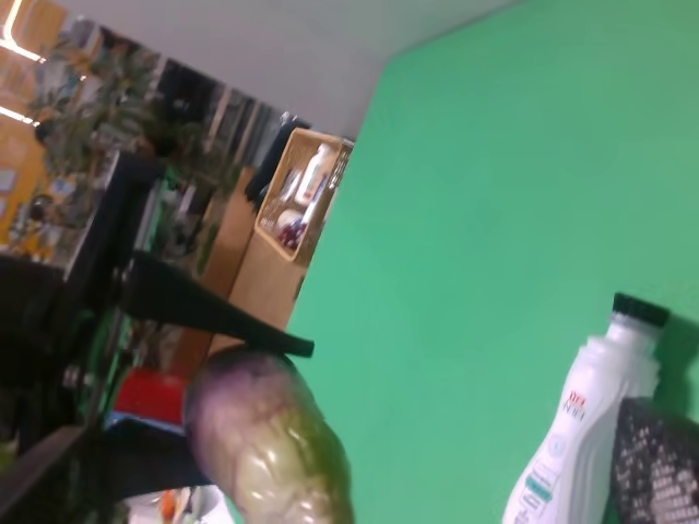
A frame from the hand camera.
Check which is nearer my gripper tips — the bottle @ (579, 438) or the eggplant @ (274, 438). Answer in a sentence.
The eggplant, it's closer.
